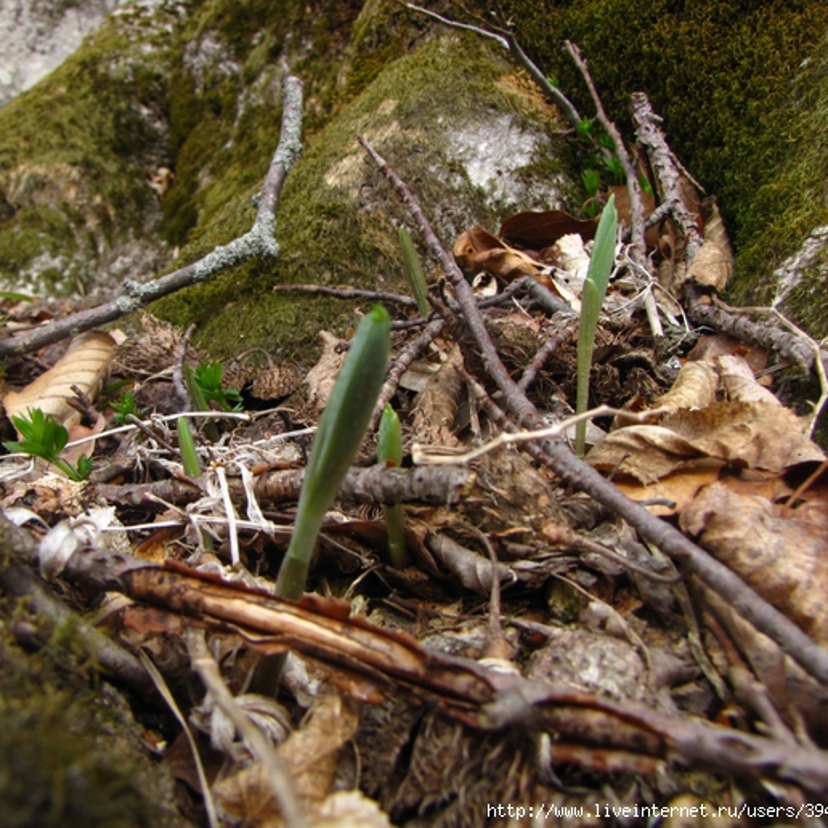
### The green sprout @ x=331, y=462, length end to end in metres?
0.087

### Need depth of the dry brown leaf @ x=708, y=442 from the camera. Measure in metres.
0.247

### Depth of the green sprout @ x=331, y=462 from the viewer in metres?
0.175

